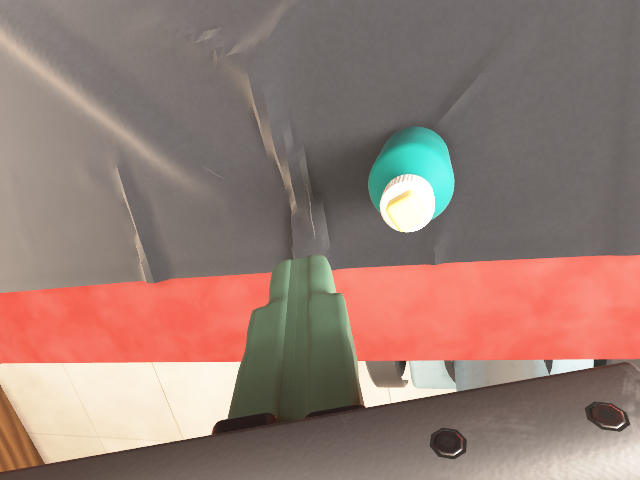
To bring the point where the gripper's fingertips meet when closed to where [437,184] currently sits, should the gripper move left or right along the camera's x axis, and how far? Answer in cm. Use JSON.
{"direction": "right", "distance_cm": 7.3}

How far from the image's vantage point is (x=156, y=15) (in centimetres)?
32.4

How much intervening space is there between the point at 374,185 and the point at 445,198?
0.042 metres

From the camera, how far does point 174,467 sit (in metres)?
0.060

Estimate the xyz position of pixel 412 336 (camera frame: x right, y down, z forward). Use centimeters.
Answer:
(8.6, 9.0, 38.2)

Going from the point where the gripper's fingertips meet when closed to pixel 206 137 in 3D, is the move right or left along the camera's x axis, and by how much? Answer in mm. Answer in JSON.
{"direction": "left", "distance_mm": 92}

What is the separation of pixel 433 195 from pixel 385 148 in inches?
2.37

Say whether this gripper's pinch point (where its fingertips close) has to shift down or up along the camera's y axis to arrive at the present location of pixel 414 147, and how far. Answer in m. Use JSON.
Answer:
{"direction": "up", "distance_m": 0.069}

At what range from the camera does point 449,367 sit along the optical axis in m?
0.835

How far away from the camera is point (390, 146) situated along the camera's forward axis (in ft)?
0.832

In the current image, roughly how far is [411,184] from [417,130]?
96mm

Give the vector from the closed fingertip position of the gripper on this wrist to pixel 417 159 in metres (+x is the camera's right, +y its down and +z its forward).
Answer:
(0.061, -0.061, 0.083)

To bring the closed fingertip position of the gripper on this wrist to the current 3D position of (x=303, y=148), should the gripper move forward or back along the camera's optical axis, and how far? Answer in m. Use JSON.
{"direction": "forward", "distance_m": 0.185}

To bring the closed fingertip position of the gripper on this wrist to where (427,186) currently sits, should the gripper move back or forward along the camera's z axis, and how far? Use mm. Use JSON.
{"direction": "forward", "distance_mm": 60}

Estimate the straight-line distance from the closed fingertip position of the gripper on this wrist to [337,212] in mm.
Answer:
204

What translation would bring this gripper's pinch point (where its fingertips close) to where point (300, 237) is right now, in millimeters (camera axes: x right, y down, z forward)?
(-11, -17, 204)

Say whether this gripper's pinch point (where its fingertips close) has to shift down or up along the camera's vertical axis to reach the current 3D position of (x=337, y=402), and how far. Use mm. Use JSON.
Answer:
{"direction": "down", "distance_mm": 17}

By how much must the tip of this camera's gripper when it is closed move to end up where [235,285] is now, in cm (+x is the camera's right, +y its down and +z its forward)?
(-7.9, 3.0, 25.7)

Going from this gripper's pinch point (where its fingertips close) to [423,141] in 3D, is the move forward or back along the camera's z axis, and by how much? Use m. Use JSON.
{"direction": "forward", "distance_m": 0.098}

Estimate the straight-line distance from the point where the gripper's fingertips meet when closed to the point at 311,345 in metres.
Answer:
0.054
